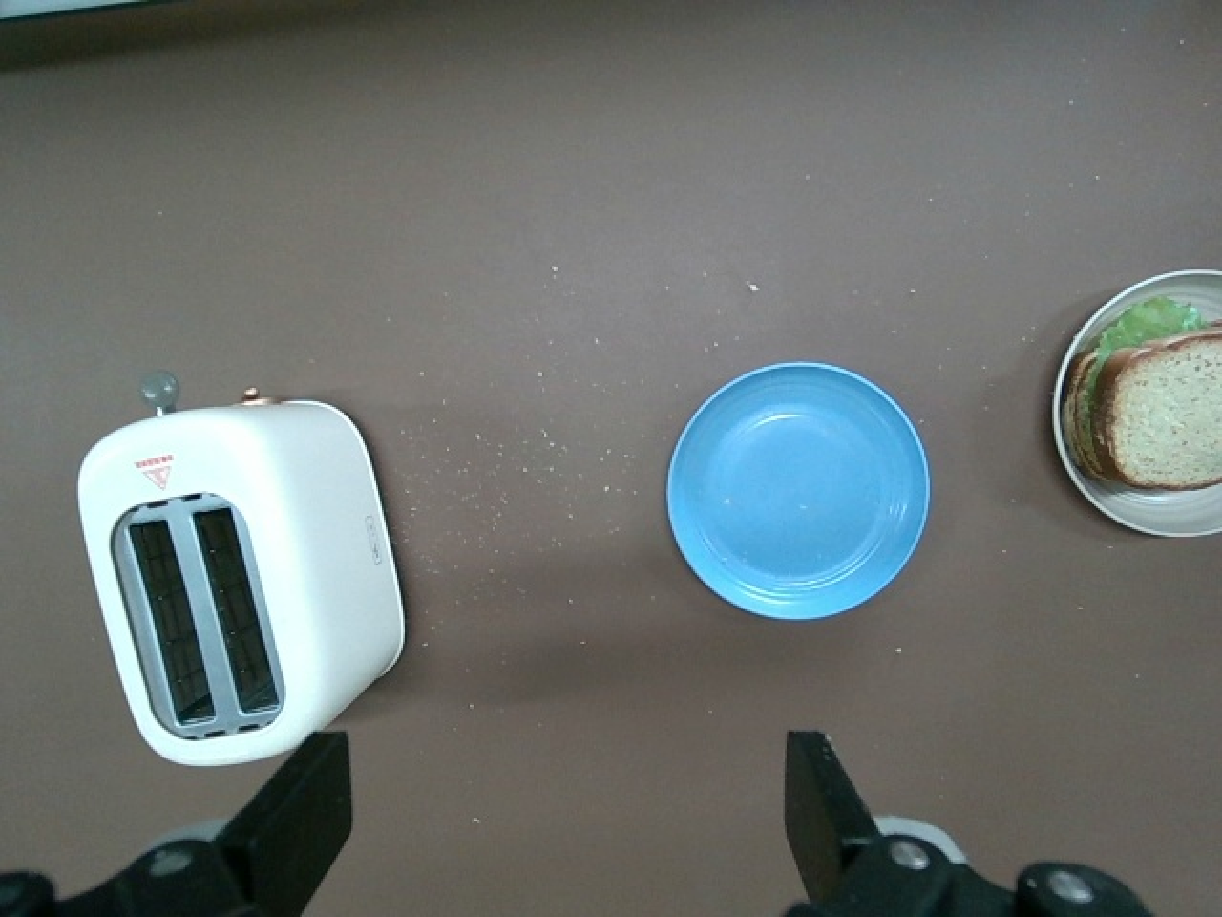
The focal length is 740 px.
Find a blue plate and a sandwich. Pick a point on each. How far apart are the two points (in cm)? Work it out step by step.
Blue plate: at (799, 469), depth ≈ 57.8 cm
Sandwich: at (1142, 390), depth ≈ 50.4 cm
Difference in the image plane ≈ 22.6 cm
Depth difference = 57.8 - 50.4 = 7.4 cm
Total distance = √(difference in the image plane² + depth difference²) = √(22.6² + 7.4²) = 23.8 cm
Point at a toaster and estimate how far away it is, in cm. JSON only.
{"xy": [235, 520], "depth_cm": 44.0}
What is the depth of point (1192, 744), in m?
0.594
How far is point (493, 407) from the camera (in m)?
0.589
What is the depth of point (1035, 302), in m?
0.566
